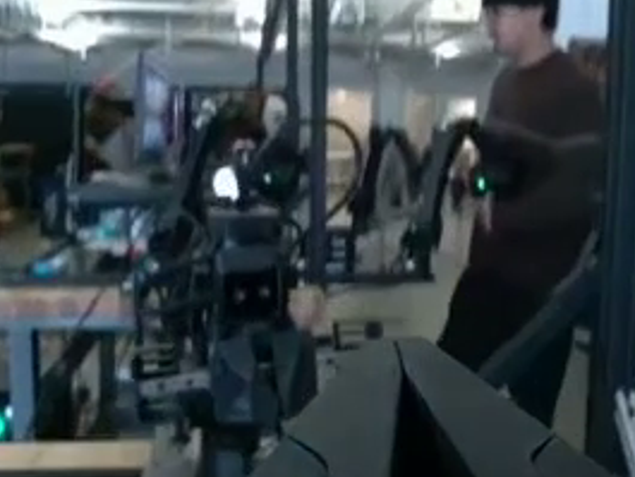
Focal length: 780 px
the spot at pixel column 219, row 49 minus the spot at pixel column 267, row 387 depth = 3.99 metres
the spot at pixel column 15, row 34 minus the spot at pixel column 240, row 468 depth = 3.80 metres
the spot at pixel column 209, row 61 minus the spot at pixel column 319, row 463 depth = 4.44 metres
